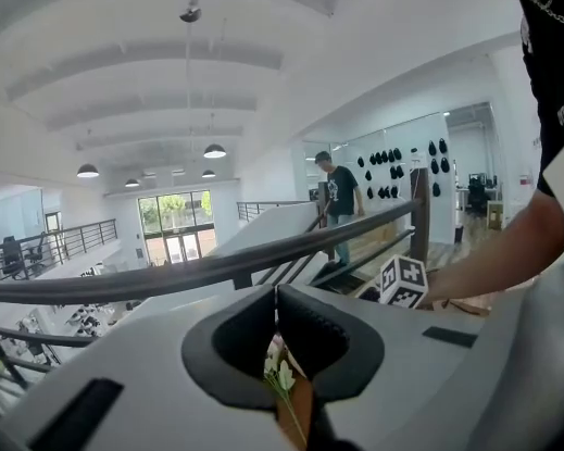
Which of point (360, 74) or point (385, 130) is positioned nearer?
point (360, 74)

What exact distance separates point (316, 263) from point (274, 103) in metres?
3.245

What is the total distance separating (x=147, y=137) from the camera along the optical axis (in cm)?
344.4

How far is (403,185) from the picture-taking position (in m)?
2.878

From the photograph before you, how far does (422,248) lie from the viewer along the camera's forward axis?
4.228 feet

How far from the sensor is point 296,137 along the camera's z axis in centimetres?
282.8

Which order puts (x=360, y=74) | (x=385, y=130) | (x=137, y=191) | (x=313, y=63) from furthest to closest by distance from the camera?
1. (x=137, y=191)
2. (x=385, y=130)
3. (x=313, y=63)
4. (x=360, y=74)

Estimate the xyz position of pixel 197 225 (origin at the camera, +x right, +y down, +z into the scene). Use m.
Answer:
(-3.498, 0.055, 6.314)

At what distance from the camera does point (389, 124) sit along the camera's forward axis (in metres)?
2.651

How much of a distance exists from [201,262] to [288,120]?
3.066 m

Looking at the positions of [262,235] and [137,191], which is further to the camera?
[137,191]

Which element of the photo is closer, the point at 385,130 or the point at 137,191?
the point at 385,130

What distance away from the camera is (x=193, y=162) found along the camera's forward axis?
5.345m

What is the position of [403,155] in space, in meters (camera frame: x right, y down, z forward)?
(2.452, -1.317, 2.687)

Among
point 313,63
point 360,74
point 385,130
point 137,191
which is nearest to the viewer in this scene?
point 360,74

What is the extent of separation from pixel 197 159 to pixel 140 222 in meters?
3.586

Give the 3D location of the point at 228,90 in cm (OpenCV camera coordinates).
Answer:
(-119.8, -305.3, 288.6)

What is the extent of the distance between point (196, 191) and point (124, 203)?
3.174 meters

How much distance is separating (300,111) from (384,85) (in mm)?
1465

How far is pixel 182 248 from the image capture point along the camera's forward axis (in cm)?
630.5

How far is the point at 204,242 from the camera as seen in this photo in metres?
6.636

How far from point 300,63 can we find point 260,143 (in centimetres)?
222.8

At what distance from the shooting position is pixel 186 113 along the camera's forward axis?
3.190m
